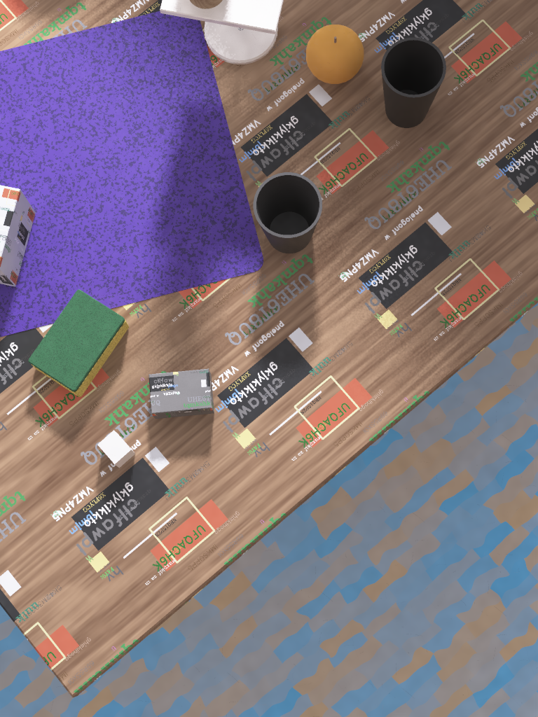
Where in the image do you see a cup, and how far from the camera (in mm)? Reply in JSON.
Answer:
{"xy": [288, 211], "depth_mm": 1333}

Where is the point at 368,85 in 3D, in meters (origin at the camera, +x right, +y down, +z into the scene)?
(0.109, -0.300, 1.366)

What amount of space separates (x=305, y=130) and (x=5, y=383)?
1.385ft

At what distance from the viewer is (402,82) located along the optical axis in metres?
1.344

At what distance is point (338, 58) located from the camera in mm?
1316

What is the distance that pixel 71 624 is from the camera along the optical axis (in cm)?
125.5

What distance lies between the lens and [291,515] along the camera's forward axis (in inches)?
74.81

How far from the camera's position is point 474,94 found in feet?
4.460

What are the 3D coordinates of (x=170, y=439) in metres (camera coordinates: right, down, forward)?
(-0.102, 0.084, 1.291)

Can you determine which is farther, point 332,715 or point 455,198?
point 332,715

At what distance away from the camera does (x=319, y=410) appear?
1292 millimetres

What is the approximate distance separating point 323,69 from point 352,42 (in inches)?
1.65

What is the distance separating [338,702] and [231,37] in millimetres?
990

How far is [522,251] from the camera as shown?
1.320m

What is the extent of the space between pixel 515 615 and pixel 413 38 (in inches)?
37.37

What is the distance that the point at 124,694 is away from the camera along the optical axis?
6.081ft

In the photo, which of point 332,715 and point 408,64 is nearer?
point 408,64

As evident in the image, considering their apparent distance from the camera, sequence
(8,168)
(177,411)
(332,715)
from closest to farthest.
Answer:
(177,411), (8,168), (332,715)
